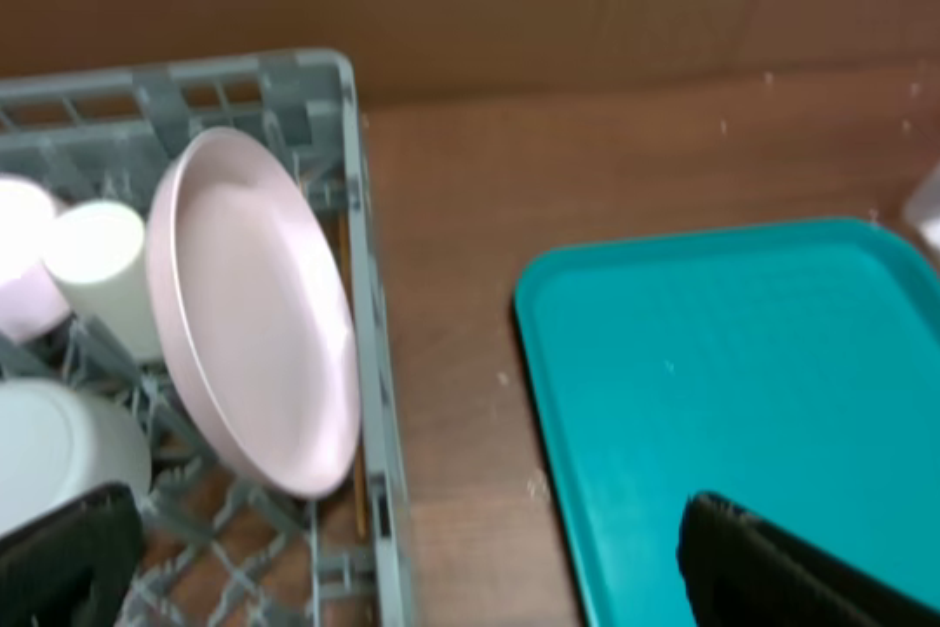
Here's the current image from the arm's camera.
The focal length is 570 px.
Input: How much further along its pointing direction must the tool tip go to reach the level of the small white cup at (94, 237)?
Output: 23.0 centimetres
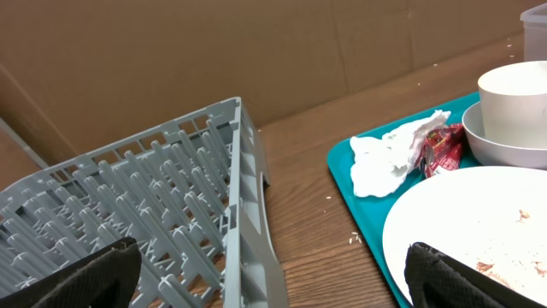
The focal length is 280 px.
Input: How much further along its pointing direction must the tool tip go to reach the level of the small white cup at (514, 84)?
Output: 20.3 centimetres
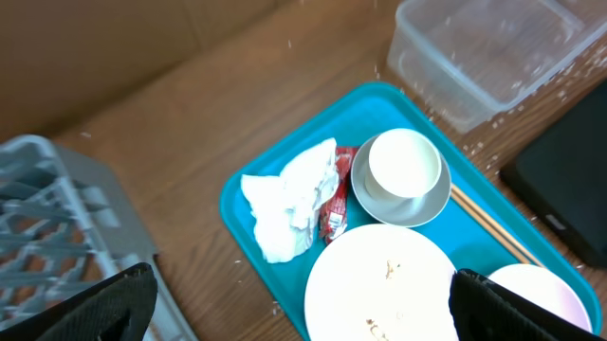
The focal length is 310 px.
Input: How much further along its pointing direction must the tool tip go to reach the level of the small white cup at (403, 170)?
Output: 22.8 centimetres
